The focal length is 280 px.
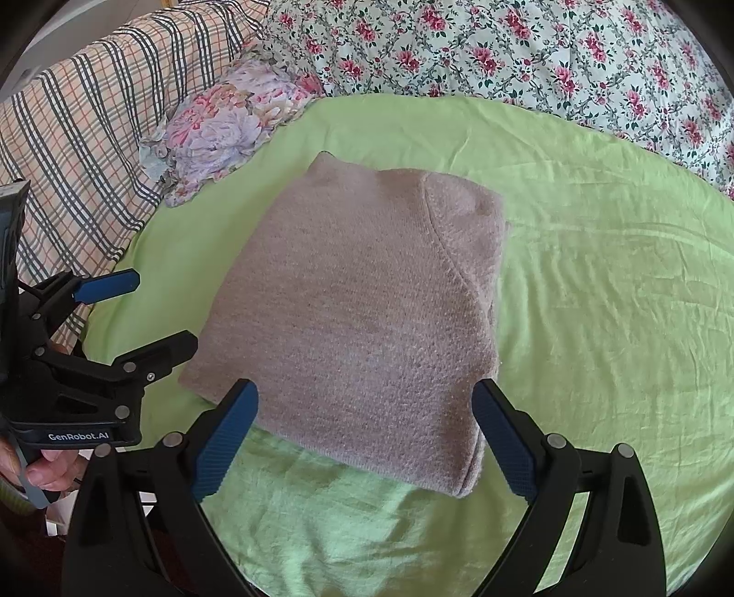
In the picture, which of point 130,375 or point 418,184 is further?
point 418,184

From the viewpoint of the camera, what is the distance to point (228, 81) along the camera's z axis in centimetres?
45.3

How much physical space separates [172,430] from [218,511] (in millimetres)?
88

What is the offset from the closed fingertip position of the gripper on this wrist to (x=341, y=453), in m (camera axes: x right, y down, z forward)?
(-0.015, 0.052, 0.020)

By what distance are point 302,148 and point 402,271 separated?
1.286 feet

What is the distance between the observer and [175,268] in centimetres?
33.0

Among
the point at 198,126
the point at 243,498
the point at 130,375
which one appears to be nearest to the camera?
the point at 130,375

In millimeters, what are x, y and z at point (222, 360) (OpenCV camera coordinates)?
(-108, 44, 192)

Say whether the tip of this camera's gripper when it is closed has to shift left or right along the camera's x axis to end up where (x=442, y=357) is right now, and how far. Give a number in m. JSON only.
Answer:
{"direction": "right", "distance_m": 0.046}

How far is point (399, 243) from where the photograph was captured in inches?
8.27

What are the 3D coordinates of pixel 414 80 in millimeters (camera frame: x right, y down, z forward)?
(97, -431, 415)

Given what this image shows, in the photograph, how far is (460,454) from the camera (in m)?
0.135

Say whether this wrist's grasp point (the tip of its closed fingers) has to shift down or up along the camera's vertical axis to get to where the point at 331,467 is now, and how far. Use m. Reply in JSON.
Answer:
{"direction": "down", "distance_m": 0.074}

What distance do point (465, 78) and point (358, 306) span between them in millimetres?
483

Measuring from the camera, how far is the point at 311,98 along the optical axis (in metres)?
0.536

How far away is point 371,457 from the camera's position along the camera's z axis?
0.145m

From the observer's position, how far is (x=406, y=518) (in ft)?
0.461

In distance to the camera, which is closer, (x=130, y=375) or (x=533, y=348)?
(x=130, y=375)

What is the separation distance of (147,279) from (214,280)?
15.7 cm

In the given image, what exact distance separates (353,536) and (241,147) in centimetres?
67.6

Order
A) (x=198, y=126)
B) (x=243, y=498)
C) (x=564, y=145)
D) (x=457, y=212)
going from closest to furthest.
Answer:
1. (x=243, y=498)
2. (x=457, y=212)
3. (x=564, y=145)
4. (x=198, y=126)

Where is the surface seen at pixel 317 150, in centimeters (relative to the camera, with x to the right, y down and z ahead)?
(-8.2, -26.6, 43.7)

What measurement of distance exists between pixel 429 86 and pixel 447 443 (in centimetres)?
58.1

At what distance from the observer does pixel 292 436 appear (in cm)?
15.7

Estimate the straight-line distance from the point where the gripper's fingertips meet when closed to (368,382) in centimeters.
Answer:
4.0

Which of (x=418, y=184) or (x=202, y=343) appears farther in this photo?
(x=418, y=184)

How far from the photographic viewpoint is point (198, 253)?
1.113 feet
